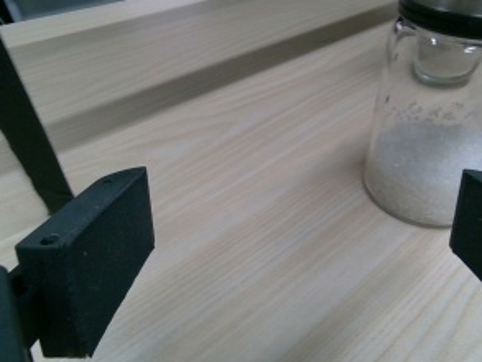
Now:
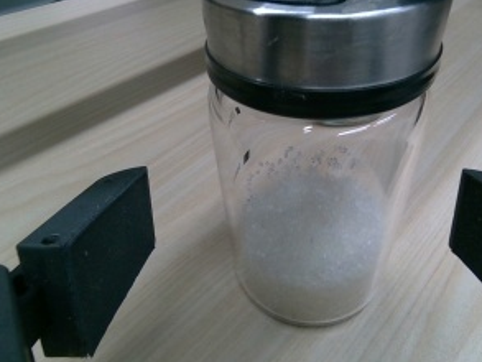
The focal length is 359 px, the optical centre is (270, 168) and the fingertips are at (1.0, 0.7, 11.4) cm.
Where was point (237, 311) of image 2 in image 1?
[371, 214]
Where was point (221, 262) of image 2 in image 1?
[351, 183]
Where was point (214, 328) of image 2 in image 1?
[354, 222]
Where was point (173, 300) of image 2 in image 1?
[318, 204]
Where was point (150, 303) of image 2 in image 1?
[299, 205]
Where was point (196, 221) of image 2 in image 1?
[325, 156]
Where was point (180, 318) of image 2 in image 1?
[327, 214]
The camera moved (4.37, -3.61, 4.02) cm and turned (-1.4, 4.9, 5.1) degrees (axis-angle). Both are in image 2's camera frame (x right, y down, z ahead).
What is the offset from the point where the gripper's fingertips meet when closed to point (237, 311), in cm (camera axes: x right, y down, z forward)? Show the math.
Same point in image 1: (371, 214)
Lens distortion: small
Without the rotation = (371, 214) rotated by (1.4, -4.9, -5.1) degrees = (342, 197)
Parallax in y = 197 - 311 = -114 px
Pixels from centre = 197 - 168 = 29 px
Depth = (focal length × move down - pixels from centre × move ahead) / parallax = (359 × (-3.61) - 29 × 4.02) / (-114) = (-1295.99 - 116.58) / (-114) = -1412.57 / (-114) = 12.4 cm
Right of the camera = (x - centre x) × depth / focal length = (237 - 270) × 12.4 / 359 = -1.1 cm
Down from the camera = (y - centre y) × depth / focal length = (311 - 168) × 12.4 / 359 = 4.9 cm
Offset = (right, down, depth) - fingertips = (-1.1, 4.9, 12.4) - (1.0, 0.7, 11.4) = (-2.1, 4.2, 1.0) cm
Between the fingers? no
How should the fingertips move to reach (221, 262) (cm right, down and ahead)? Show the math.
Same point in image 1: (351, 183)
Lens distortion: small
Without the rotation = (351, 183) rotated by (1.4, -4.9, -5.1) degrees = (320, 168)
Parallax in x = 320 - 221 = 99 px
Pixels from centre = 320 - 270 = 50 px
Depth = (focal length × move right - pixels from centre × move ahead) / parallax = (359 × 4.37 - 50 × 4.02) / 99 = (1568.83 - 201) / 99 = 1367.83 / 99 = 13.8 cm
Right of the camera = (x - centre x) × depth / focal length = (221 - 270) × 13.8 / 359 = -1.9 cm
Down from the camera = (y - centre y) × depth / focal length = (262 - 168) × 13.8 / 359 = 3.6 cm
Offset = (right, down, depth) - fingertips = (-1.9, 3.6, 13.8) - (1.0, 0.7, 11.4) = (-2.9, 2.9, 2.4) cm
Between the fingers? no
